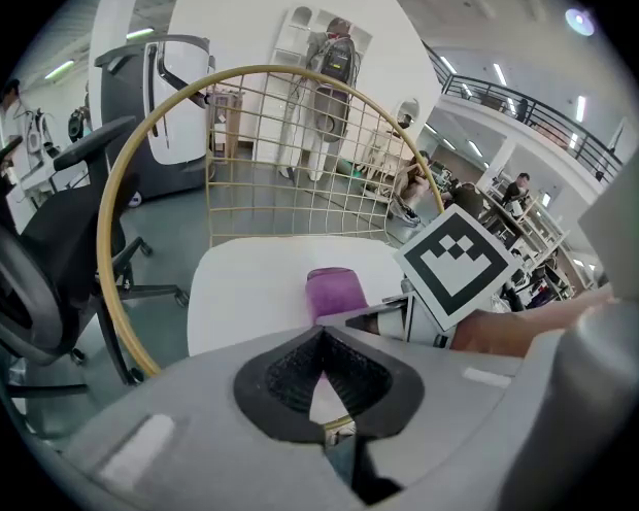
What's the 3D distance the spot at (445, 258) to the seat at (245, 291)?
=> Best guess: 20.7 centimetres.
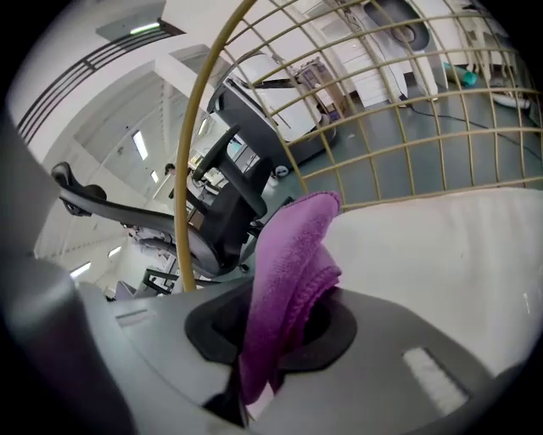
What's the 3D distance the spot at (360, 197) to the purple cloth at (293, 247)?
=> Best guess: 69.3 centimetres.
